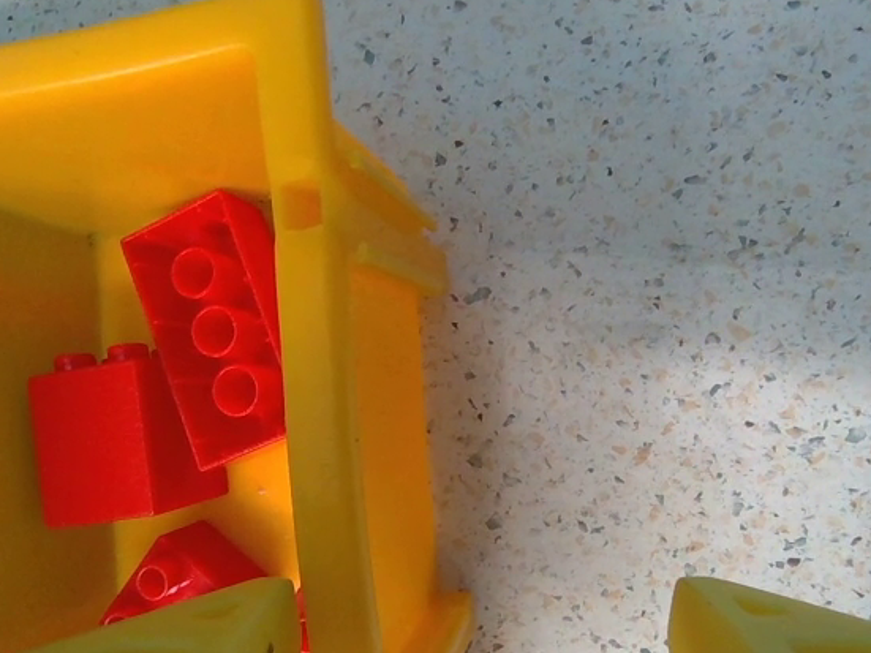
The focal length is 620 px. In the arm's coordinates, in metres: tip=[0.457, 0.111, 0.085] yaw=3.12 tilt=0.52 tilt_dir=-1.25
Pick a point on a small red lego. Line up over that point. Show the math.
Small red lego: pixel (114, 457)
Spot straight below the gripper: (533, 516)
Error right in the picture ≈ -0.097 m
Error up in the picture ≈ 0.018 m
Picture right, in the arm's axes = (cos(yaw), sin(yaw)) = (cos(3.12), sin(3.12)) = (-1.000, 0.022)
Picture up, in the arm's axes = (-sin(yaw), cos(yaw)) = (-0.022, -1.000)
Move = error right · picture right + error up · picture up = -0.097 · (-1.000, 0.022) + 0.018 · (-0.022, -1.000) = (0.097, -0.020) m
Target = tip + move = (0.457, 0.111) + (0.097, -0.020) = (0.554, 0.091) m
Length of the move = √(0.097² + (-0.020)²) = 0.099 m
Lined up to begin with (within 0.02 m)? 0.099 ≥ 0.02, so no
